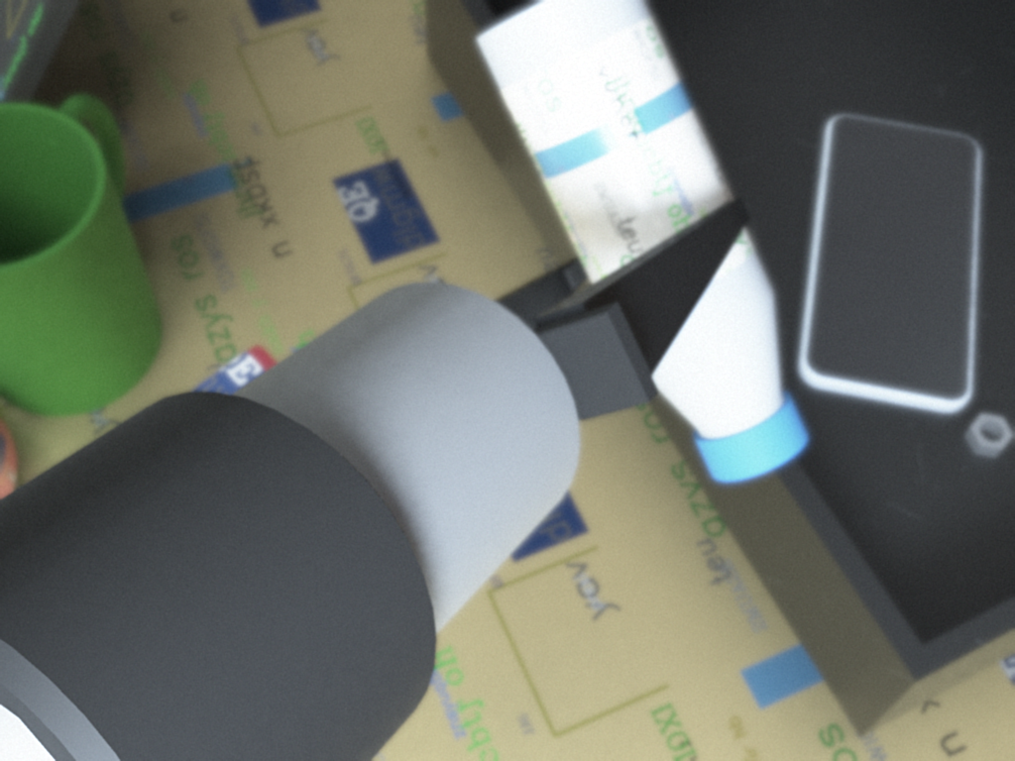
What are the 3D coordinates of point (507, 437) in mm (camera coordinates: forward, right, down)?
(251, 0, 11)

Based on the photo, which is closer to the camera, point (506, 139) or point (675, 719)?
point (675, 719)

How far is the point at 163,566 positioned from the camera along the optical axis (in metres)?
0.18

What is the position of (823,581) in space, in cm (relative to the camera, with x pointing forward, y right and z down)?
(50.0, 11.9, 7.6)

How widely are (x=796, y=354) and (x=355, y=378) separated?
0.40m

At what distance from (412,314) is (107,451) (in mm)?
73

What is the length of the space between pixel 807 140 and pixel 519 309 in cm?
36.6

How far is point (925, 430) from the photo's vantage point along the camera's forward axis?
1.944 ft

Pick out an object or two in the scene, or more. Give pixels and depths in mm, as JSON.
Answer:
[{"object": "nut", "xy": [993, 427], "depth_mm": 590}, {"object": "phone", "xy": [893, 265], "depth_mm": 626}]

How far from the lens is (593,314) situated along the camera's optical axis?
0.858 feet

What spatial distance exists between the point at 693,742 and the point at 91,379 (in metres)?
0.29

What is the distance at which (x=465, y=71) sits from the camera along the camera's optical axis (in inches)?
25.55

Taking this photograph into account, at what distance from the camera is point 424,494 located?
230 mm

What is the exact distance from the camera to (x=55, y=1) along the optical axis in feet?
1.76

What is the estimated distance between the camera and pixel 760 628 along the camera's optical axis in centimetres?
54.8

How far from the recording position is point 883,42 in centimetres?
70.7

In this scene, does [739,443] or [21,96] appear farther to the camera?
[21,96]

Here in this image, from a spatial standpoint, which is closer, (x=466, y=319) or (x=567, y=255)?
(x=466, y=319)
